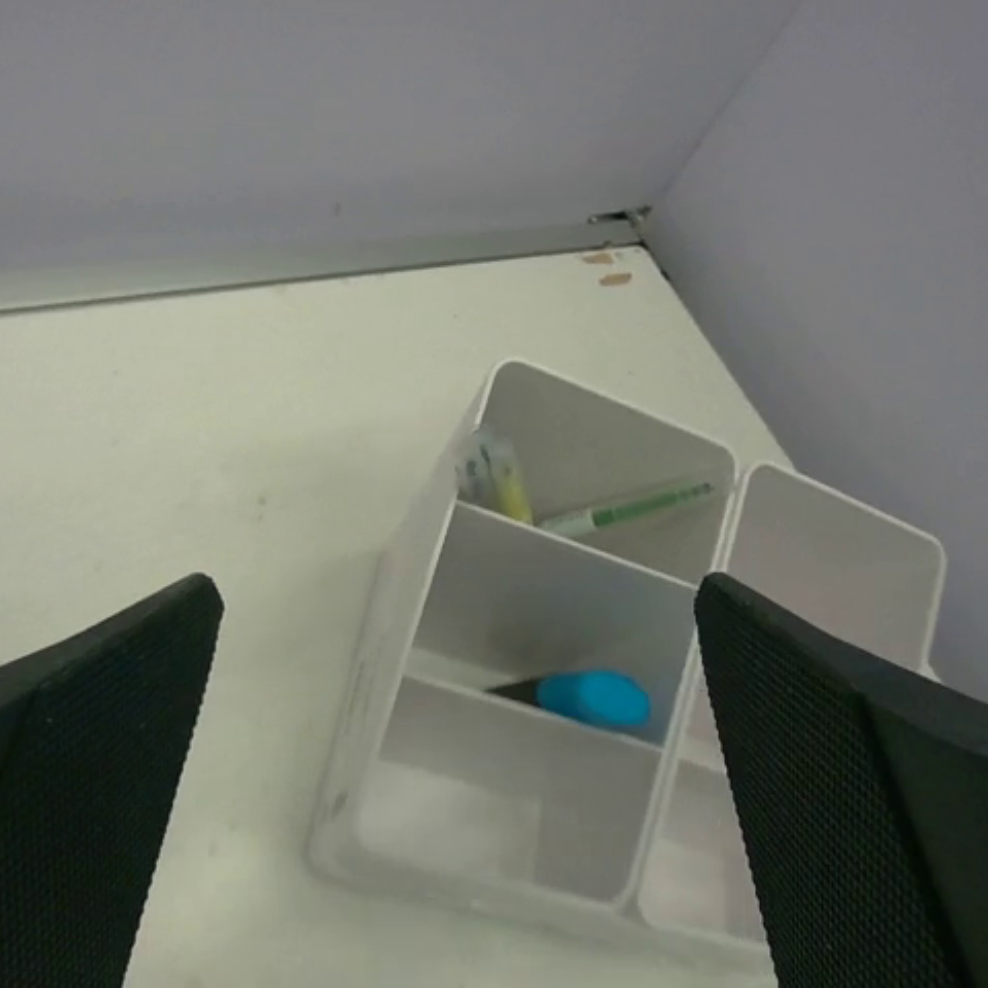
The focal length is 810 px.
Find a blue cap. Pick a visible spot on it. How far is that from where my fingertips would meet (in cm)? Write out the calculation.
Where the fingertips would meet: pixel (447, 633), depth ≈ 14.8 cm
Blue cap: pixel (591, 698), depth ≈ 24.6 cm
Forward = object depth - fingertip depth = 24.6 - 14.8 = 9.8 cm
Right of the fingertips ≈ 3.9 cm
Down from the fingertips ≈ 3.6 cm
Total distance = √(forward² + right² + down²) = √(9.8² + 3.9² + 3.6²) = 11.1 cm
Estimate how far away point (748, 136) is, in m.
0.543
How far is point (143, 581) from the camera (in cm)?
31.4
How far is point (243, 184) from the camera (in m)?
0.403
